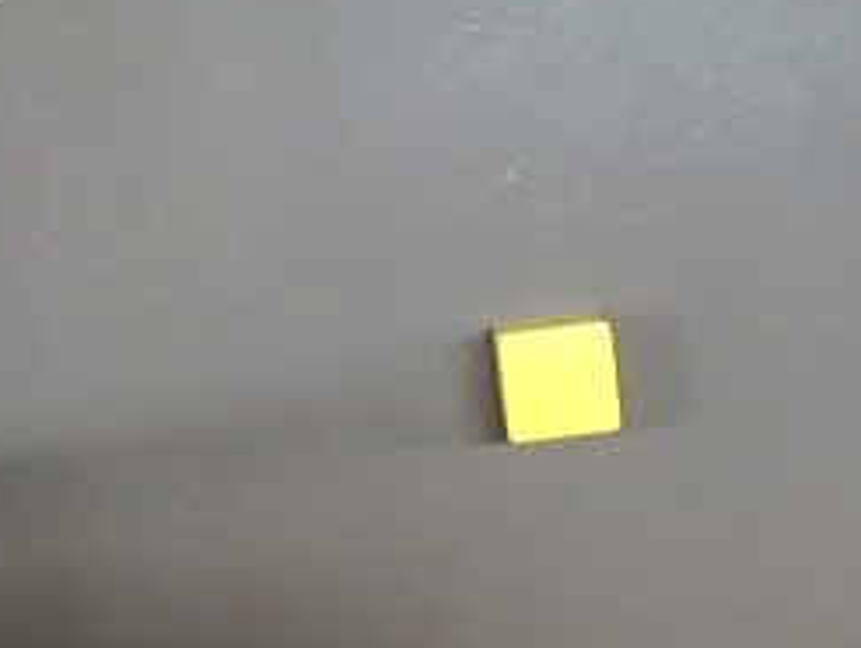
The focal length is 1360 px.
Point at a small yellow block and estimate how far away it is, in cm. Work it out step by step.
Location: (558, 383)
Edges: (551, 321), (565, 436)
Span in the image = sqrt((565 - 551)**2 + (436 - 321)**2) = 116 px
Actual span ~ 5.2 cm
Distance from the camera = focal length * actual span / span in the image = 1360 * 5.2 / 116 = 61.0 cm
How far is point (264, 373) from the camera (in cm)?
64.4
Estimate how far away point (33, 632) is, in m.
0.667
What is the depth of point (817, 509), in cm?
65.8
